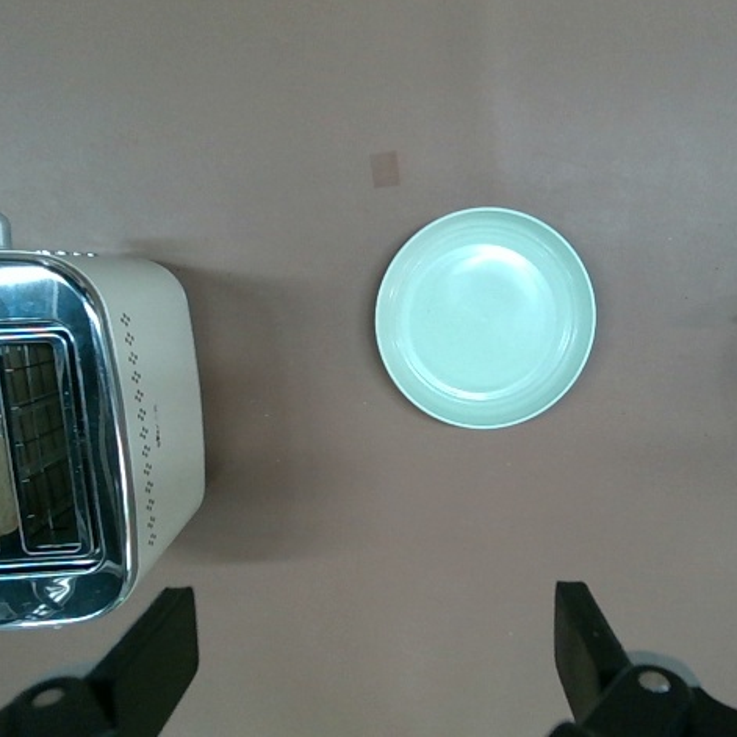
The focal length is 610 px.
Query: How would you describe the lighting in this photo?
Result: The lighting is fairly soft and a little dim, with soft shadows and bright reflections on shiny surfaces.
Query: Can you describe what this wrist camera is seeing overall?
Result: The camera looks down on a plain brownish-grey surface with a round mint green plate on it. A white and chrome toaster is partly visible at the left edge, with something pale in its slot. Two black gripper fingers reach in from the bottom corners.
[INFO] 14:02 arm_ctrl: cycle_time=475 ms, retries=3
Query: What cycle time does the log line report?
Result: 475 ms
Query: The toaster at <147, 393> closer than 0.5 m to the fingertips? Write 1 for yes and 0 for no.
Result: 1
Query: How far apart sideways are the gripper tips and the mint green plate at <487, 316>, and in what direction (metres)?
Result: 0.07 m right
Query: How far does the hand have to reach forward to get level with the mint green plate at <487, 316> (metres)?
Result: About 0.41 m
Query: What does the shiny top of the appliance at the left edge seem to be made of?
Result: Polished, chrome-like metal
